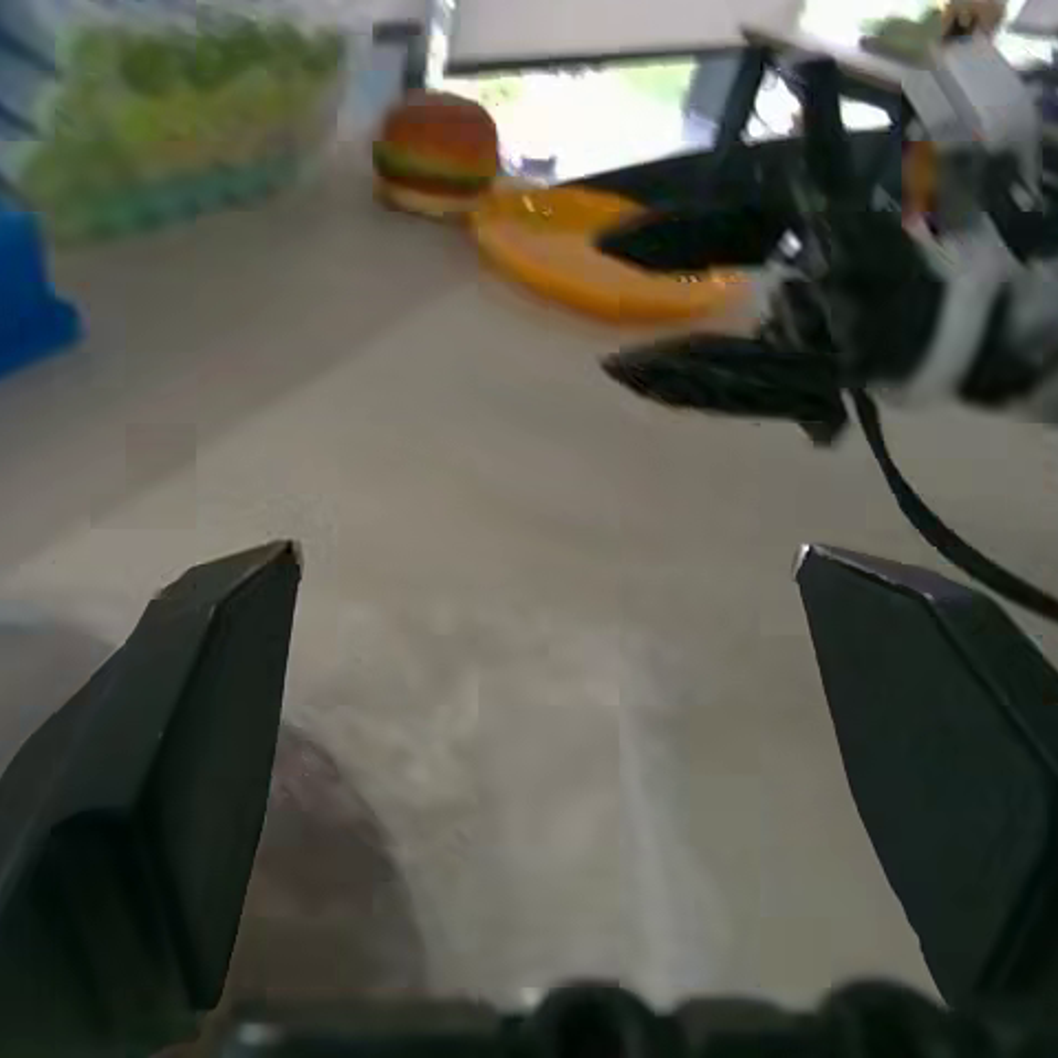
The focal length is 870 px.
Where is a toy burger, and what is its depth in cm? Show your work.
Pixel: (437, 148)
Edges: (375, 155), (499, 155)
Apparent size = 499 - 375 = 124 px
True size: about 8.8 cm
Distance = focal length * true size / apparent size = 870 * 8.8 / 124 = 61.7 cm
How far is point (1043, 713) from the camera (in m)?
0.07
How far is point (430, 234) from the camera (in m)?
0.59
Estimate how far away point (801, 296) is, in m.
0.30
